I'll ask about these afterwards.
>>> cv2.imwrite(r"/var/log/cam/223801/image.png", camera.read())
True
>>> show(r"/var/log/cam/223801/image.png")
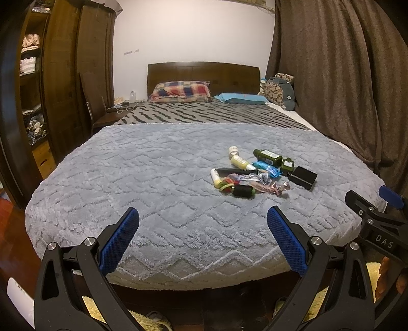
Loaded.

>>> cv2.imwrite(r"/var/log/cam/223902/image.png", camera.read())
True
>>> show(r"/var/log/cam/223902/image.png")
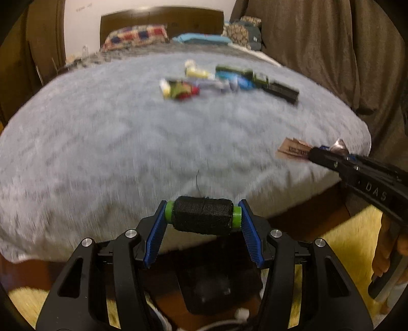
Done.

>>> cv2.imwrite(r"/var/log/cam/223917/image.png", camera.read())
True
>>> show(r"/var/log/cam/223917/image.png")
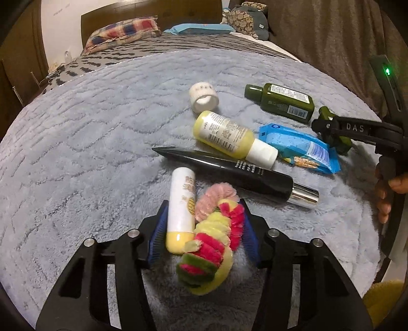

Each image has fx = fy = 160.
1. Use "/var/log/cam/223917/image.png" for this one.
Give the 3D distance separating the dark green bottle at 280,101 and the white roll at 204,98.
0.3 feet
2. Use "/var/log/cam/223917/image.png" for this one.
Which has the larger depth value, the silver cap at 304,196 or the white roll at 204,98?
the white roll
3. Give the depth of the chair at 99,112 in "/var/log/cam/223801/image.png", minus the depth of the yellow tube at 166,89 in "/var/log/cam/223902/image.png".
3.6 feet
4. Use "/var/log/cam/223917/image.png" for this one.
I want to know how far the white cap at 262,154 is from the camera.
0.4 feet
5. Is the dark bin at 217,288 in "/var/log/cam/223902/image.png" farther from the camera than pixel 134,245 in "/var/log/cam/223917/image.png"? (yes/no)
yes
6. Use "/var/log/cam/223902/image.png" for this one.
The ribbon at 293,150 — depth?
0.6 feet
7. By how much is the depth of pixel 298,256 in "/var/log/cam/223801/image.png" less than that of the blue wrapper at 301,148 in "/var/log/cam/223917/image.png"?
0.2 feet
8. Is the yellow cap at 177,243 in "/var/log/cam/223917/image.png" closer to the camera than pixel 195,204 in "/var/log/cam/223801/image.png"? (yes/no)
yes
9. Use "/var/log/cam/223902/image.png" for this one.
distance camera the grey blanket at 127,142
0.6 feet
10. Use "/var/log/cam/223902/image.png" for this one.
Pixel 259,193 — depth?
0.6 feet
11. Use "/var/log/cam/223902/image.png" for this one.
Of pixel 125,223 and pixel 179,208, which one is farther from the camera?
pixel 125,223
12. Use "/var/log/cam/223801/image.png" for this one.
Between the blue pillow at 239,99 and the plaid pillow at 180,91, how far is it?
2.0 feet
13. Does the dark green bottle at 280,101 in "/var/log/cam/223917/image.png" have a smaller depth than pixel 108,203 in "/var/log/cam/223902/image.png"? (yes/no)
no
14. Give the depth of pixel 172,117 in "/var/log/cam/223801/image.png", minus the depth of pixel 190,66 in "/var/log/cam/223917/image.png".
2.4 feet
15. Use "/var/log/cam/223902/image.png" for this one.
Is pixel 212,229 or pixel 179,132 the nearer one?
pixel 212,229
